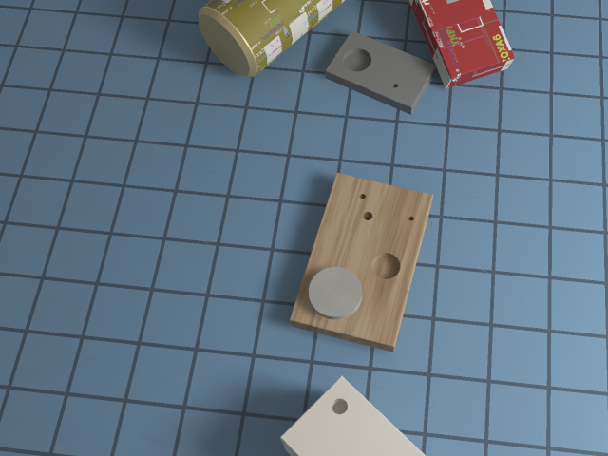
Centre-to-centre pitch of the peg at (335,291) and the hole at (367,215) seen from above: 6.6 centimetres
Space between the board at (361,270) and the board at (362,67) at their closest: 7.3 centimetres
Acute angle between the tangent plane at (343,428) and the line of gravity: 90 deg
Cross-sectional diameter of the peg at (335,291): 3.7 centimetres
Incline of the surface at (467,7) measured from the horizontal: 15 deg
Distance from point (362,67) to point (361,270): 18.4 centimetres
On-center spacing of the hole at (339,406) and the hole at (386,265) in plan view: 11.2 centimetres
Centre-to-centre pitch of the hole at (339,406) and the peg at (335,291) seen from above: 8.6 centimetres
